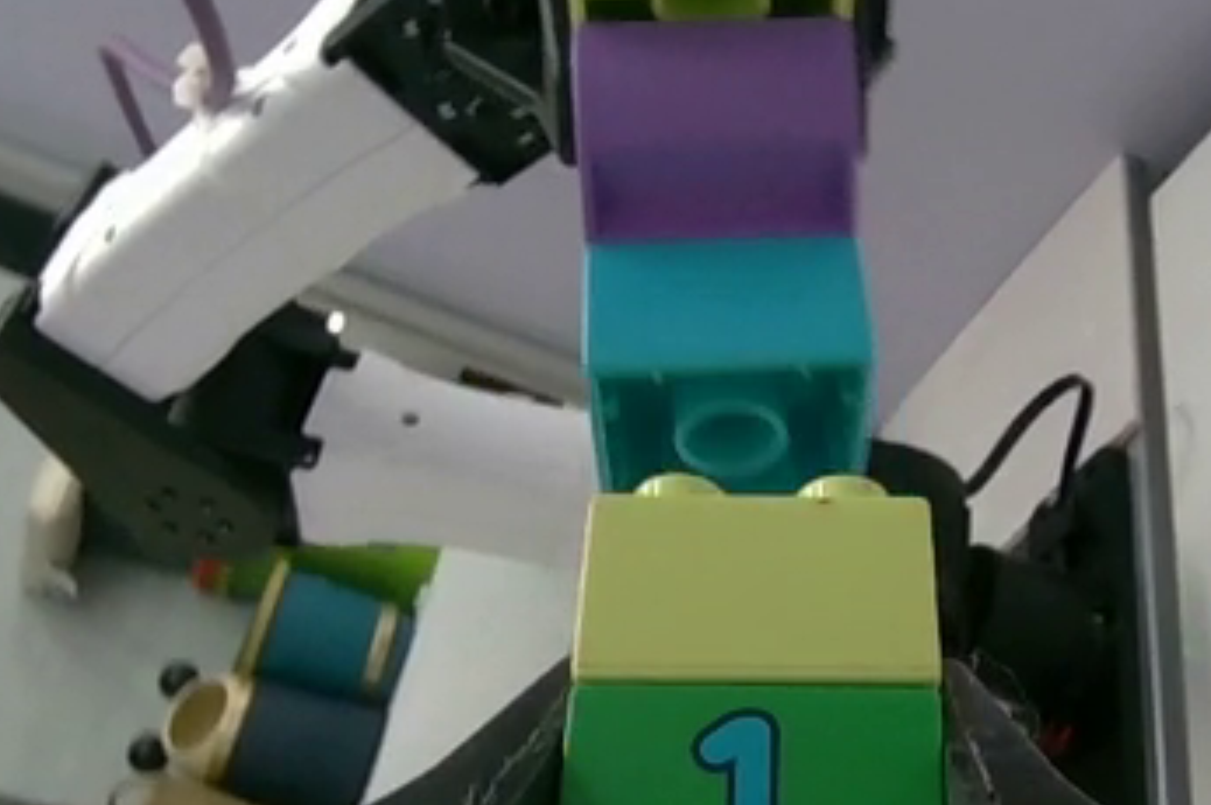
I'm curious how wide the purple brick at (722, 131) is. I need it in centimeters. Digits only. 3.1
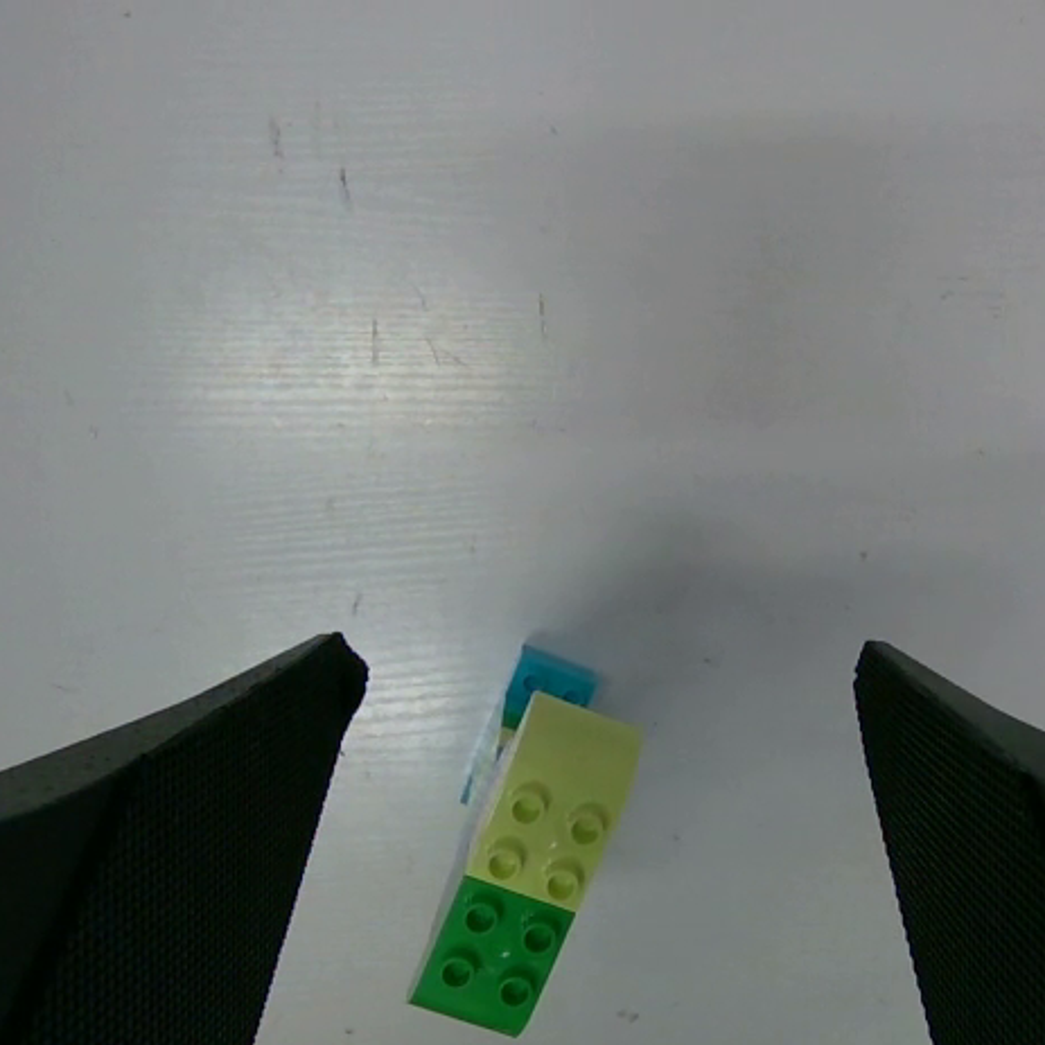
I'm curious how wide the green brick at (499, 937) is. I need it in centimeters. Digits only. 3.1
